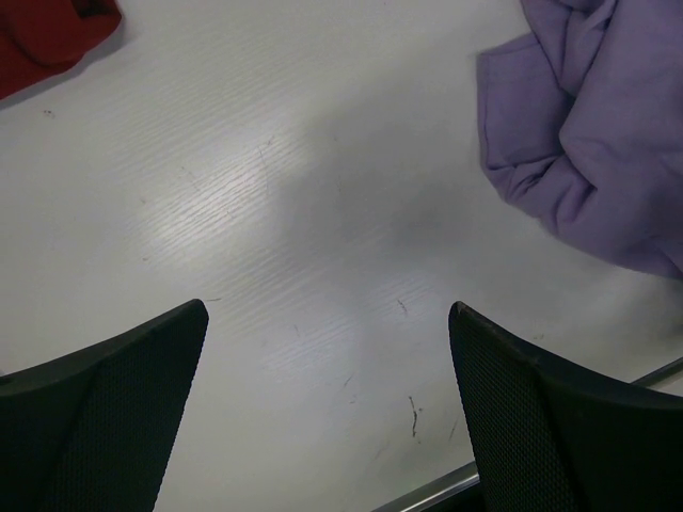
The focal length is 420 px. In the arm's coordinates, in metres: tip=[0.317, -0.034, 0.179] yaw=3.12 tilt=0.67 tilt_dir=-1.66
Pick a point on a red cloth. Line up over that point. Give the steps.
Red cloth: at (46, 34)
Where the gripper would land: (323, 234)
Offset right in the picture ≈ -0.156 m
Offset up in the picture ≈ 0.122 m
Picture right, in the arm's axes = (cos(yaw), sin(yaw)) = (cos(3.12), sin(3.12)) = (-1.000, 0.022)
Picture up, in the arm's axes = (-sin(yaw), cos(yaw)) = (-0.022, -1.000)
Move = offset right × picture right + offset up × picture up = -0.156 × (-1.000, 0.022) + 0.122 × (-0.022, -1.000) = (0.153, -0.125) m
New position = tip + move = (0.317, -0.034) + (0.153, -0.125) = (0.470, -0.159) m
Length of the move = √(0.153² + (-0.125)²) = 0.198 m
Lined up before the move (within 0.02 m)? 0.198 ≥ 0.02, so no
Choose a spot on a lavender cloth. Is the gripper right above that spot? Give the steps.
Lavender cloth: at (582, 95)
Where the gripper would land: (323, 234)
Offset right in the picture ≈ 0.176 m
Offset up in the picture ≈ 0.098 m
Picture right, in the arm's axes = (cos(yaw), sin(yaw)) = (cos(3.12), sin(3.12)) = (-1.000, 0.022)
Picture up, in the arm's axes = (-sin(yaw), cos(yaw)) = (-0.022, -1.000)
Move = offset right × picture right + offset up × picture up = 0.176 × (-1.000, 0.022) + 0.098 × (-0.022, -1.000) = (-0.178, -0.094) m
New position = tip + move = (0.317, -0.034) + (-0.178, -0.094) = (0.139, -0.128) m
Length of the move = √((-0.178)² + (-0.094)²) = 0.201 m
Lined up (within 0.02 m)? 0.201 ≥ 0.02, so no
